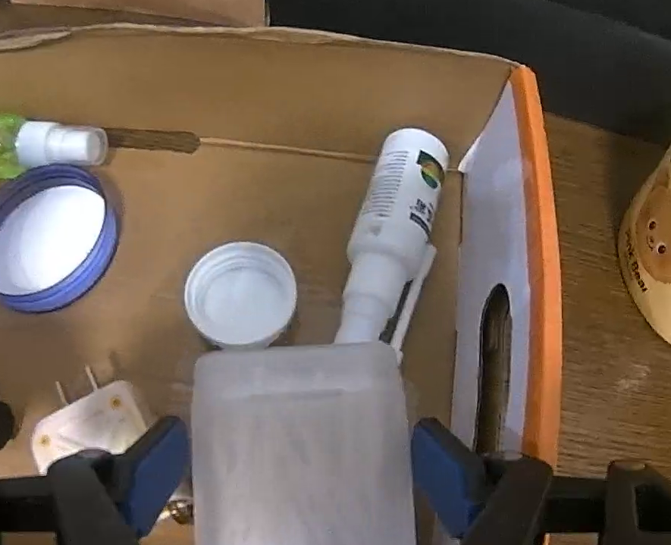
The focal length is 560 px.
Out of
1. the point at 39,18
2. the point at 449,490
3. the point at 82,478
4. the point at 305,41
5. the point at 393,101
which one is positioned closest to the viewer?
the point at 82,478

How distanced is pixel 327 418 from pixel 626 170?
206 mm

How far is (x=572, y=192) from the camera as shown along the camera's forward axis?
251mm

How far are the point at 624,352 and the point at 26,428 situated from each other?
0.243 meters

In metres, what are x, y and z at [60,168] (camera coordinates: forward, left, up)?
(0.230, 0.123, 0.048)

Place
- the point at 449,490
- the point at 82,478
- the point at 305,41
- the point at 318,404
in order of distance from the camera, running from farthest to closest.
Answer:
the point at 305,41
the point at 318,404
the point at 449,490
the point at 82,478

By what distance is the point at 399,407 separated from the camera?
0.521 feet

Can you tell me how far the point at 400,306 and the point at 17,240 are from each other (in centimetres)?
16.6

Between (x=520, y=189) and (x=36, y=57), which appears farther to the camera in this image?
(x=36, y=57)

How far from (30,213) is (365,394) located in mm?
173

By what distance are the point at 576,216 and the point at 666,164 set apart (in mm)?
56

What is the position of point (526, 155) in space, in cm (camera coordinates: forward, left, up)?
(17.4, -6.2, 3.8)

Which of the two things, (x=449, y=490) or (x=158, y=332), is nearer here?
(x=449, y=490)

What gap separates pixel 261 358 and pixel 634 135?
23.3cm

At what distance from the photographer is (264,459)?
0.150 meters

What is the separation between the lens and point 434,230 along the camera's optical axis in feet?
0.768

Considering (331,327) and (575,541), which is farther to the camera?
(331,327)

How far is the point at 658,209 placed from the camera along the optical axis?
199mm

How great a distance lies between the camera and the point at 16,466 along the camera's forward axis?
0.598 ft

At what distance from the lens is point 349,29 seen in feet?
0.879

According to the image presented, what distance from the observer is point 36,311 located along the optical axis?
21.0 centimetres

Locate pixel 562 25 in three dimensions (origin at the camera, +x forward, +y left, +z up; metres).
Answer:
(0.231, -0.107, 0.116)

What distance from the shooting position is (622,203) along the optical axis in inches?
9.80
